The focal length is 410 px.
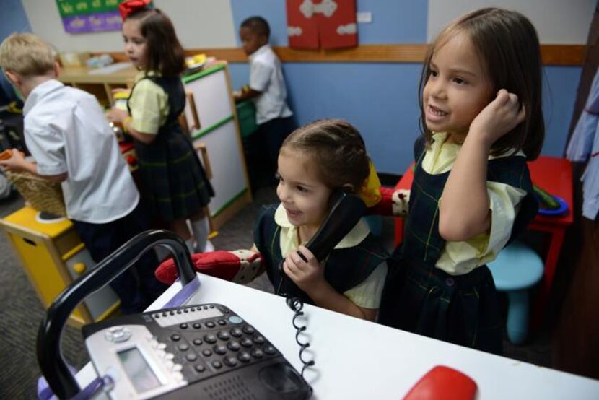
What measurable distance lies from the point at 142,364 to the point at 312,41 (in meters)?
2.30

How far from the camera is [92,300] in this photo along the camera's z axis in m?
1.59

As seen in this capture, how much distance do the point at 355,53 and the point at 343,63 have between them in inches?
4.0

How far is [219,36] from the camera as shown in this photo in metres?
2.76

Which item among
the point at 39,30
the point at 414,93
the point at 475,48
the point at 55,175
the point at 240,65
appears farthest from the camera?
the point at 39,30

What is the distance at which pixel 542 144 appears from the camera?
0.69 m

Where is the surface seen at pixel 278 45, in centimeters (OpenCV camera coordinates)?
(-13, -97, 259)

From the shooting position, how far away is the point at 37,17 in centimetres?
344

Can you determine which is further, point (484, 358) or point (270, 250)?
point (270, 250)

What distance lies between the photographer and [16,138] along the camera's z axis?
9.53 feet

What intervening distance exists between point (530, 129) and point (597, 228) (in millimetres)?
602

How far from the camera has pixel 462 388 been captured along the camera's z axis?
41cm

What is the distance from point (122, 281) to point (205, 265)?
100 centimetres

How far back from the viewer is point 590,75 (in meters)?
1.53

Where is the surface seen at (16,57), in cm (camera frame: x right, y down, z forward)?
(-88, -44, 128)

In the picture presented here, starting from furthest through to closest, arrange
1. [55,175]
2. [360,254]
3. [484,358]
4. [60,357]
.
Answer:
[55,175]
[360,254]
[484,358]
[60,357]

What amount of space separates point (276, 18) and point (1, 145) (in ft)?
7.00

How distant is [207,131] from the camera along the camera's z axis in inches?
84.3

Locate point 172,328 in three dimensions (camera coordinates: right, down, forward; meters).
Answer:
(-0.15, 0.15, 0.50)

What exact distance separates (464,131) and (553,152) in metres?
1.78

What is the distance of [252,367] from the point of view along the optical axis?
0.46 m

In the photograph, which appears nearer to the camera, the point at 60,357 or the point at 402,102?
the point at 60,357

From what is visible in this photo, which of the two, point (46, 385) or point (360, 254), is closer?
point (46, 385)
